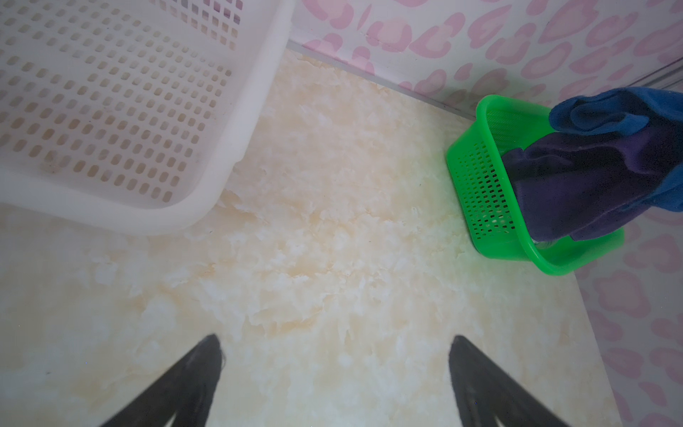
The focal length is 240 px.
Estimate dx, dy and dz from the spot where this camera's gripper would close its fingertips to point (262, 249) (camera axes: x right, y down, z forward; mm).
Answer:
(-74, -14, 159)

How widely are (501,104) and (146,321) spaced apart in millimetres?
530

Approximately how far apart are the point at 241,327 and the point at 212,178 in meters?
0.143

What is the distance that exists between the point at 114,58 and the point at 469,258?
513mm

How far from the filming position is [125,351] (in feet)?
0.610

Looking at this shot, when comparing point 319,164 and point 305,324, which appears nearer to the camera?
point 305,324

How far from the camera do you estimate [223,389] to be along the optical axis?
0.207m

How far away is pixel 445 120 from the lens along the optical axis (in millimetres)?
474

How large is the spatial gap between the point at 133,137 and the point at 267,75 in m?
0.144

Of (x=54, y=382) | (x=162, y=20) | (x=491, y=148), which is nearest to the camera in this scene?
(x=54, y=382)

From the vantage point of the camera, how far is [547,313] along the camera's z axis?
1.469 feet

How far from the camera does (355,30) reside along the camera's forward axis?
36.9 cm

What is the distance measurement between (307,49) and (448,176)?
0.311 meters

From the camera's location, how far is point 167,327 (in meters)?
0.201

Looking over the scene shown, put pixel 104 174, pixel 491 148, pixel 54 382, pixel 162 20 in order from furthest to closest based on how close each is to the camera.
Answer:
pixel 491 148 → pixel 162 20 → pixel 104 174 → pixel 54 382

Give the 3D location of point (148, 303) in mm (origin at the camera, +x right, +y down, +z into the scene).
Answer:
(-154, 71, 200)

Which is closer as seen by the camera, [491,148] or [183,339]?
[183,339]

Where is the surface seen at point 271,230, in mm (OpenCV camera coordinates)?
(-68, 18, 262)

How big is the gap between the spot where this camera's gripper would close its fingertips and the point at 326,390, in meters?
0.190

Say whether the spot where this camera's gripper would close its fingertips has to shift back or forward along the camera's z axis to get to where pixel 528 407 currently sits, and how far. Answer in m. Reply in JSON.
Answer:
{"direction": "back", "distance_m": 0.035}

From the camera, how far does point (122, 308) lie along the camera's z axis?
192 millimetres

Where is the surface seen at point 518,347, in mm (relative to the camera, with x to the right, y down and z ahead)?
(303, 204, 388)

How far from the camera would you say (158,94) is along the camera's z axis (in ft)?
0.796

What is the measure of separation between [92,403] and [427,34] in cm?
55.4

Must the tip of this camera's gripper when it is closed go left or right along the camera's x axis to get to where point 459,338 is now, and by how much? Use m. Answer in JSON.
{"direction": "right", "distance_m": 0.048}

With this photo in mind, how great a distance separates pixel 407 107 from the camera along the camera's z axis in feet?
1.414

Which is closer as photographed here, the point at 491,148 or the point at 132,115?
the point at 132,115
